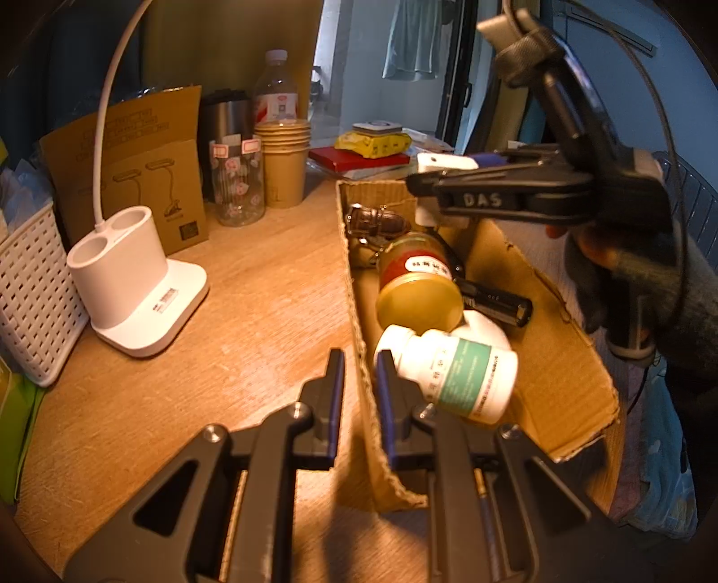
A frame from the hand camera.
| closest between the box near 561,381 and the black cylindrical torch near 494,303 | box |
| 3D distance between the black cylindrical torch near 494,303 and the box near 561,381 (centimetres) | 7.2 |
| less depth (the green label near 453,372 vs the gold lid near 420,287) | green label |
